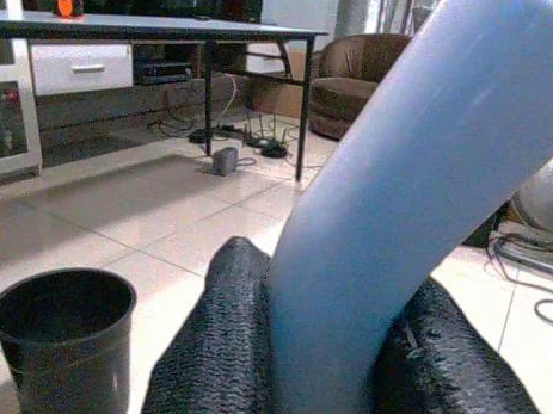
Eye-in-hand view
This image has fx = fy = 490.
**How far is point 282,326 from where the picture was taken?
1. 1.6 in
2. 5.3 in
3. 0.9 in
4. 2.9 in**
4. 2.9 in

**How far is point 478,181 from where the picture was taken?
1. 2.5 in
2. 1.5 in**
1. 2.5 in

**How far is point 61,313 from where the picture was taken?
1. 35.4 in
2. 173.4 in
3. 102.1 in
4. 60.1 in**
1. 35.4 in

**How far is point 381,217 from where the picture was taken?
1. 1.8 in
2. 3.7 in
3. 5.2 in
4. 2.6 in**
4. 2.6 in

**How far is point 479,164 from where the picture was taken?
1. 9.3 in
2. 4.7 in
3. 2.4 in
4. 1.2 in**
3. 2.4 in

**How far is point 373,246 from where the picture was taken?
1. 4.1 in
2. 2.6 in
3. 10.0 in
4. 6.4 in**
2. 2.6 in

